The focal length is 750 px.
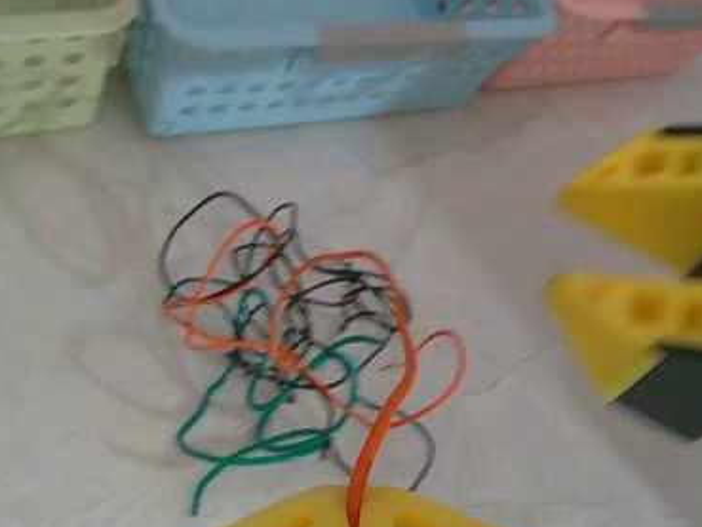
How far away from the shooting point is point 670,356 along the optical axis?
19.6 cm

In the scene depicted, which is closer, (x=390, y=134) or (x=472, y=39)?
(x=472, y=39)

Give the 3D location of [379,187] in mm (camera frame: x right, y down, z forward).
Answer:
(15, -40, 393)

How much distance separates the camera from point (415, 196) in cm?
39.9

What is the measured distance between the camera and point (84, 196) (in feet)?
1.073

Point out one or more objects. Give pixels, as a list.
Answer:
- orange cable (368, 463)

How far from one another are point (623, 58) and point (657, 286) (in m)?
0.312

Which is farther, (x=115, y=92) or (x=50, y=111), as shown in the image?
(x=115, y=92)

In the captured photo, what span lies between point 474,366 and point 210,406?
13.2 centimetres

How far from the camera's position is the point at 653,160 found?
239 mm

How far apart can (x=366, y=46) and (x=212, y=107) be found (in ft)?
0.251

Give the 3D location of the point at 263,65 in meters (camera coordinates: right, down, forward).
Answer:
(-0.038, -0.085, 0.320)

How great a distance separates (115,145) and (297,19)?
5.44 inches

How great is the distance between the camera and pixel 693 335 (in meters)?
0.198

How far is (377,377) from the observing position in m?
0.343

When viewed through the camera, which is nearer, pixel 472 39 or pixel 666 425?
pixel 666 425

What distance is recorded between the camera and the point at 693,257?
10.05 inches

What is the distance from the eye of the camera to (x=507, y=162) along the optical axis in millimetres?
438
